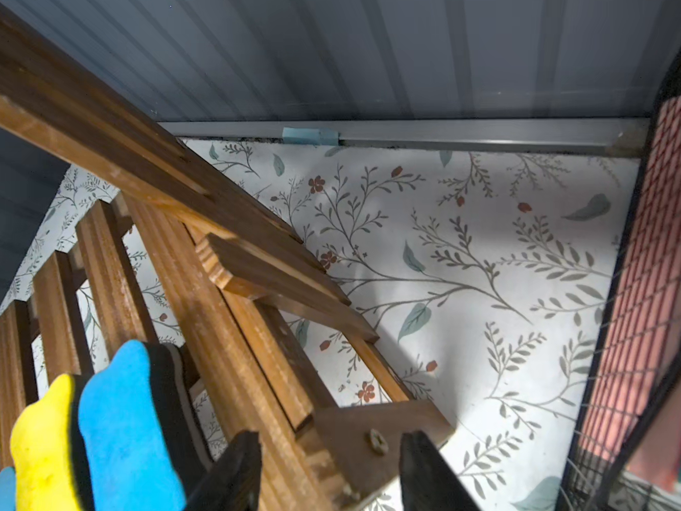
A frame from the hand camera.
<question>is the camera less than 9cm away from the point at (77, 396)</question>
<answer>Nope</answer>
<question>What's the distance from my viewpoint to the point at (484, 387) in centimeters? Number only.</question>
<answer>22.6</answer>
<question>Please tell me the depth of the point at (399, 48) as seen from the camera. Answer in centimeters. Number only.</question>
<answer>25.9</answer>
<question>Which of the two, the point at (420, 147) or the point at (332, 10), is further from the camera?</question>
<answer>point at (420, 147)</answer>
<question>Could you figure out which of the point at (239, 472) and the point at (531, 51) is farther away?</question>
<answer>point at (531, 51)</answer>
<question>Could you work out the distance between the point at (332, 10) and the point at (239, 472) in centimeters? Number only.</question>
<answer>27.1</answer>
